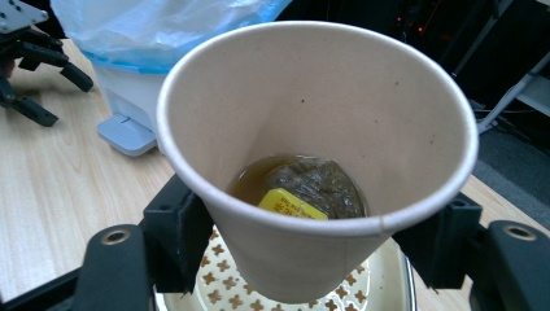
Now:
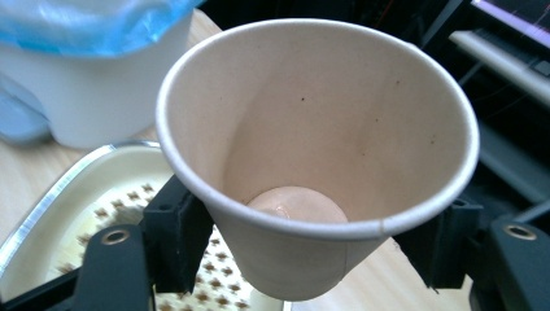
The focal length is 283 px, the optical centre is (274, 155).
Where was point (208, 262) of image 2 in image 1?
hidden
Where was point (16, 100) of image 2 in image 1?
[128, 120]
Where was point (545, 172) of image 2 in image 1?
out of view
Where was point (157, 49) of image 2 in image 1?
hidden
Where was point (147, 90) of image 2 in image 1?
hidden
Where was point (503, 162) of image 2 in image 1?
out of view
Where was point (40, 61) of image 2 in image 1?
[153, 83]
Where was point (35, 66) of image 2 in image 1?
[148, 88]
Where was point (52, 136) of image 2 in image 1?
[156, 148]
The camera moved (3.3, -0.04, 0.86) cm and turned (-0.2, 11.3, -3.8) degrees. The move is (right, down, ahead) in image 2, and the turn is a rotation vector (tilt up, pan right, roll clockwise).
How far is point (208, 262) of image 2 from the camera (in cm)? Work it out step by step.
Match in image 1: hidden, so can't triangulate
Estimated depth: about 18.2 cm
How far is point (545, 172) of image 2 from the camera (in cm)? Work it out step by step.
Match in image 1: out of view, so can't triangulate
Estimated depth: about 152.9 cm
